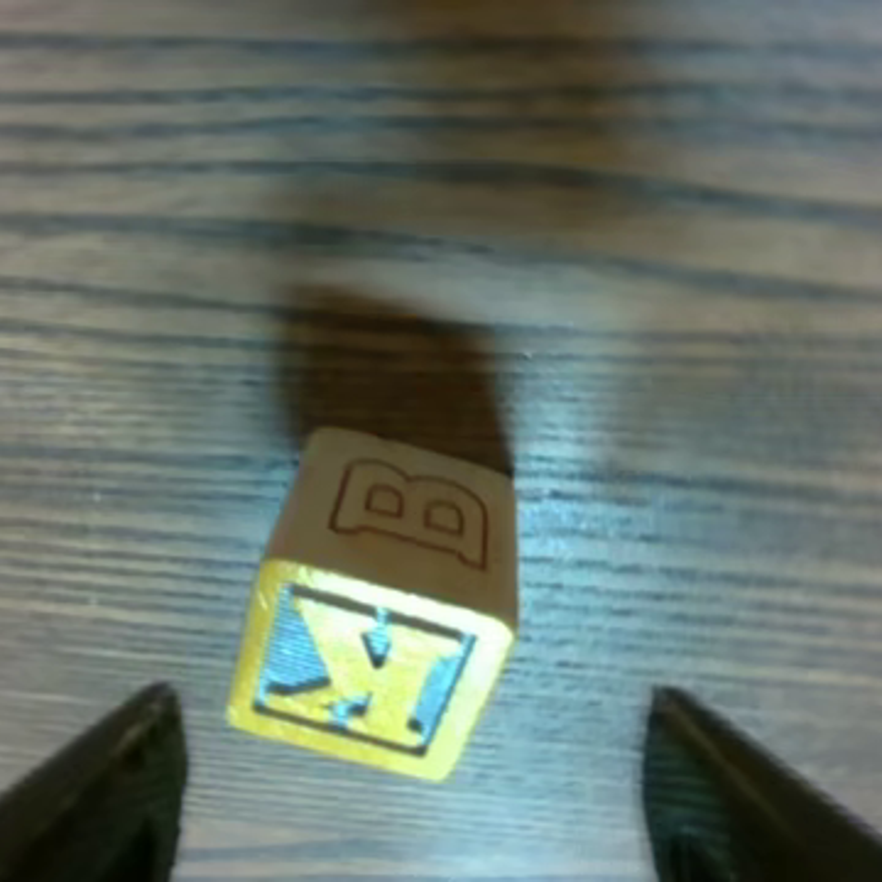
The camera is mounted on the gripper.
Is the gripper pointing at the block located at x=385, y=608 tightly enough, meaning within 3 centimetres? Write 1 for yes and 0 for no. 1
